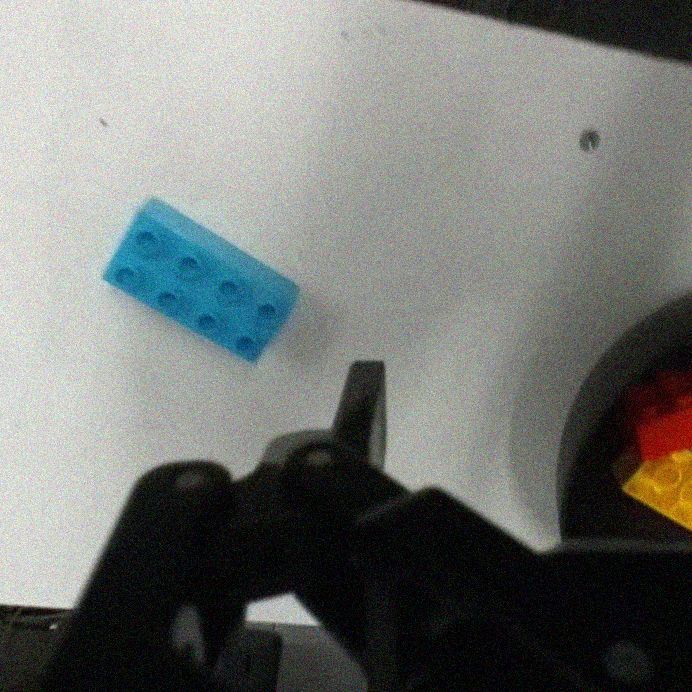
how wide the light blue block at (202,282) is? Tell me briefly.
3.7 centimeters
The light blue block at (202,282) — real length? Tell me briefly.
Somewhere around 6.7 centimeters.
